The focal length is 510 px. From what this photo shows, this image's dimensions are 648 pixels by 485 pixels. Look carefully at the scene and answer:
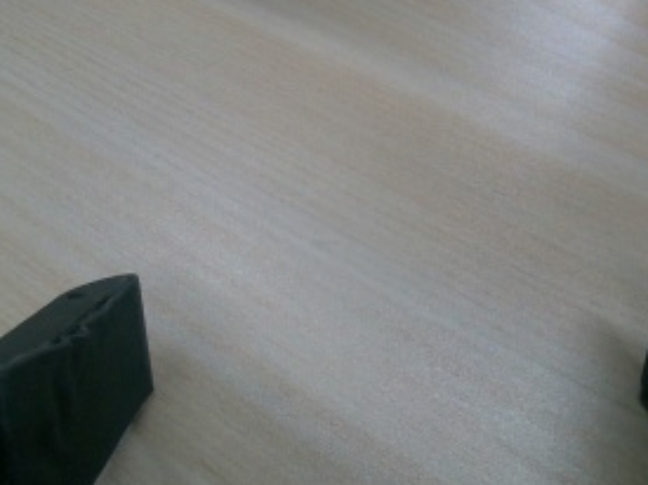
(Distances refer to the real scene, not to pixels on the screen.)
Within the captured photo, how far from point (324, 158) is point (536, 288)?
56 millimetres

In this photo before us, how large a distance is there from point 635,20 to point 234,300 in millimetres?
134

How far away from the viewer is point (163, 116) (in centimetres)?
13.0

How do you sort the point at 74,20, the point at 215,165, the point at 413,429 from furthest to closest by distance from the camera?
the point at 74,20 > the point at 215,165 > the point at 413,429

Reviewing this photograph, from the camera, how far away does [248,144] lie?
0.409 ft

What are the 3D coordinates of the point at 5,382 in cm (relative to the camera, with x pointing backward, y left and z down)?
(-5.6, 3.4, 1.5)

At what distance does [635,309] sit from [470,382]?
0.038 metres

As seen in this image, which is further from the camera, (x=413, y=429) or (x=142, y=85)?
(x=142, y=85)

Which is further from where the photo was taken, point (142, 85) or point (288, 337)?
point (142, 85)

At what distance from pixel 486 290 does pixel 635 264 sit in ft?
0.109

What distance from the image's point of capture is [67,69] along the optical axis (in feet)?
0.454

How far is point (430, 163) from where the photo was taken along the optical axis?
0.120 meters

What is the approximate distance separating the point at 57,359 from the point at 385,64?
107mm

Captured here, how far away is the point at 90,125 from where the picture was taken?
5.08 inches

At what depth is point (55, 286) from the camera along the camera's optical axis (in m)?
0.109

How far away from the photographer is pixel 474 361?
0.098 m

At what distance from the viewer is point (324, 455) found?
9.2 centimetres

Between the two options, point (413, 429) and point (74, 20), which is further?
point (74, 20)

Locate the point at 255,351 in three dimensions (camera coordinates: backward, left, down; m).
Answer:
(-0.101, 0.013, 0.022)

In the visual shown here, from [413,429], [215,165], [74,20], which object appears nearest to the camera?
[413,429]

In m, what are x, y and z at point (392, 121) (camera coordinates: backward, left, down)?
(-0.127, -0.017, -0.030)

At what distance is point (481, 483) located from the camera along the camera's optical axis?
0.088 metres

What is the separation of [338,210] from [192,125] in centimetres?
4.4
